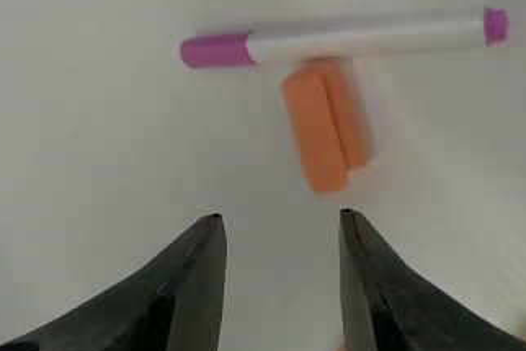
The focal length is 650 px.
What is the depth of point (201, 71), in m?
0.26
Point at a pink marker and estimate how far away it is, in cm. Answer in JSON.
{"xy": [428, 31], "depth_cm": 22.1}
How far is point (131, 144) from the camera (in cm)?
27.4
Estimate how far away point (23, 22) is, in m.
0.30
